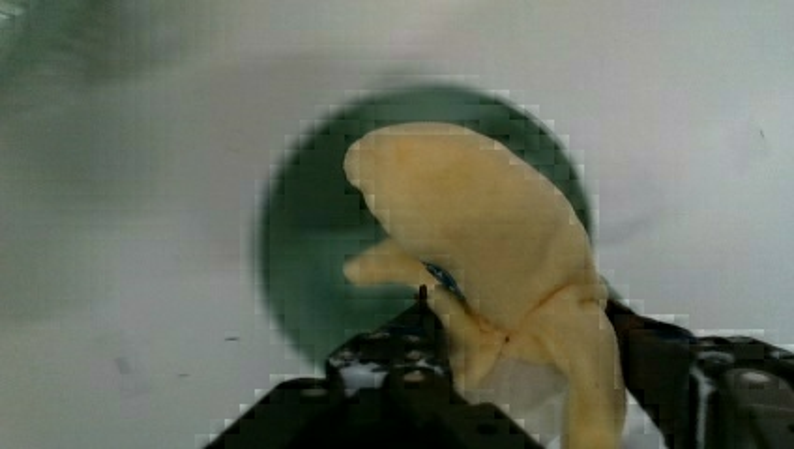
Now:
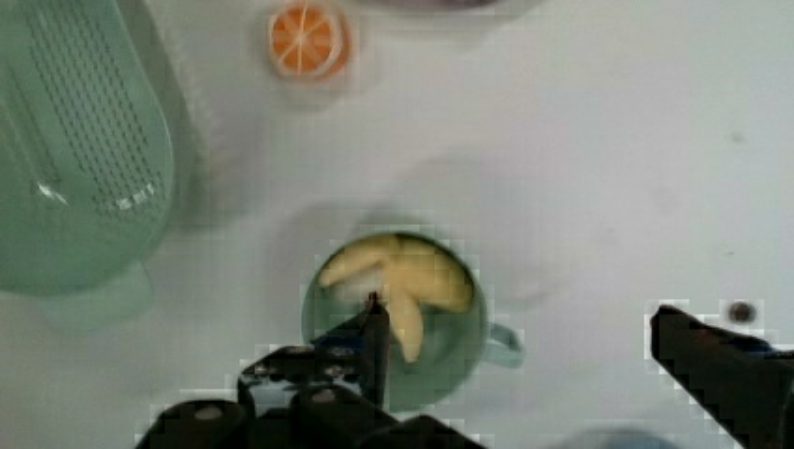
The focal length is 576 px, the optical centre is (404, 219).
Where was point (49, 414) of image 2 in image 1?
out of view
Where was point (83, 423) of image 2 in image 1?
out of view
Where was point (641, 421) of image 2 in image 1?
out of view
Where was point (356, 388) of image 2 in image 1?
on the gripper
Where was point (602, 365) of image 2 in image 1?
out of view
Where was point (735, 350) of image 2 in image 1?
on the gripper
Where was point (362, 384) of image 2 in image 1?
on the gripper
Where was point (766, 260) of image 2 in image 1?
out of view
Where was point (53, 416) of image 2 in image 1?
out of view
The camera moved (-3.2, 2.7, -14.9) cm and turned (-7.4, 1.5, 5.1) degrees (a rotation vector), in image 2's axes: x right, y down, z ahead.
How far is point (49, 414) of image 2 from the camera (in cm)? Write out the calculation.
Match in image 1: out of view, so can't triangulate
Depth: about 40.2 cm
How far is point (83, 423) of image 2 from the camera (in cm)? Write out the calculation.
Match in image 1: out of view, so can't triangulate
Depth: about 40.6 cm
